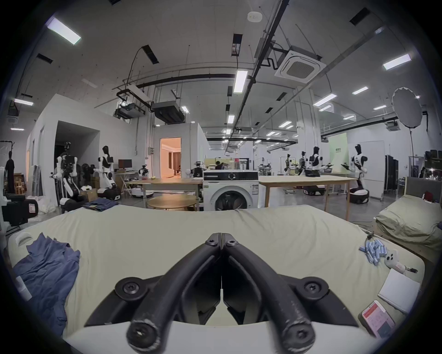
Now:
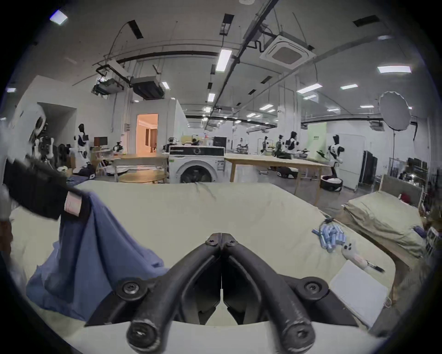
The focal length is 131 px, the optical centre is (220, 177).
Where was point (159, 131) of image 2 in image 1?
[182, 154]
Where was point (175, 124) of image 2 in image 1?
[198, 147]
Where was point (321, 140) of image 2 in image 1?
[343, 152]
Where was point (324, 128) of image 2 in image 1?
[345, 139]
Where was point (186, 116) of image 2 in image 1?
[207, 139]
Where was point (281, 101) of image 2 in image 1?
[299, 117]
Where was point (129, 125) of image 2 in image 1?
[153, 149]
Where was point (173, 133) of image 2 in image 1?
[196, 156]
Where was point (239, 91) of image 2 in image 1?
[256, 111]
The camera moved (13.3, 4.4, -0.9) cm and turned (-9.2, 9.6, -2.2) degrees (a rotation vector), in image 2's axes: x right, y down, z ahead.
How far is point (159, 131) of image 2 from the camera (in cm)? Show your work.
In image 1: (182, 154)
Lens distortion: too large to triangulate
Depth by eye ≈ 552.2 cm
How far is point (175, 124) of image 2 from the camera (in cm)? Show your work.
In image 1: (198, 147)
Lens distortion: too large to triangulate
Depth by eye ≈ 588.8 cm
